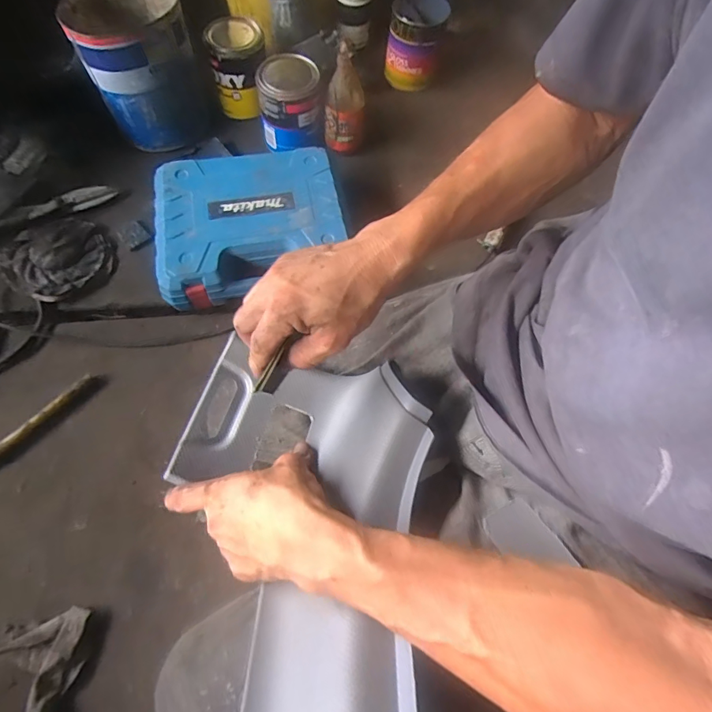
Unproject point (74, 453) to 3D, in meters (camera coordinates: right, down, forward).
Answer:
(-0.365, 0.126, 0.569)

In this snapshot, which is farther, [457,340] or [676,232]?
[457,340]

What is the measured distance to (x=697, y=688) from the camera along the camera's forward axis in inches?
7.81

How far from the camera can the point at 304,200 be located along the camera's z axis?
25.96 inches

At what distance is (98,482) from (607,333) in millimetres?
590

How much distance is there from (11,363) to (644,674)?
73.3cm

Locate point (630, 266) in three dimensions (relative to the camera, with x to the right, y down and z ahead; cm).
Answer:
(16.5, -5.4, 27.3)

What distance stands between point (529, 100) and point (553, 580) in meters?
0.33

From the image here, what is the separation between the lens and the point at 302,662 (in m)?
0.28

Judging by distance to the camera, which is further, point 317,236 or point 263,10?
point 263,10

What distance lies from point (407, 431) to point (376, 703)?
0.17 metres

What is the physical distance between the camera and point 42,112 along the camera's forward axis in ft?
2.34

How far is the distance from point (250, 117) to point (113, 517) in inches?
27.74

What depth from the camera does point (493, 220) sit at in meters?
0.35

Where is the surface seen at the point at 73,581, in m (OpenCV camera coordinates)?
(-0.327, 0.260, 0.513)

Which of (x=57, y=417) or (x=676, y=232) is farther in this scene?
(x=57, y=417)

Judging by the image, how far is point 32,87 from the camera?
2.210ft

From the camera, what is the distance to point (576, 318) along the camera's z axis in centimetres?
31.1

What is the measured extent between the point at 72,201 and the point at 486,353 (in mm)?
696

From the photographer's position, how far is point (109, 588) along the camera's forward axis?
515 millimetres

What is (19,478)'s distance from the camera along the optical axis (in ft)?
1.81

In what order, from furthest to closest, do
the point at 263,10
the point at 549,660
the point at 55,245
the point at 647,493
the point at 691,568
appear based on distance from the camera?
the point at 263,10 > the point at 55,245 > the point at 691,568 > the point at 647,493 > the point at 549,660

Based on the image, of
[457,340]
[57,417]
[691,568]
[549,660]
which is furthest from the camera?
[57,417]
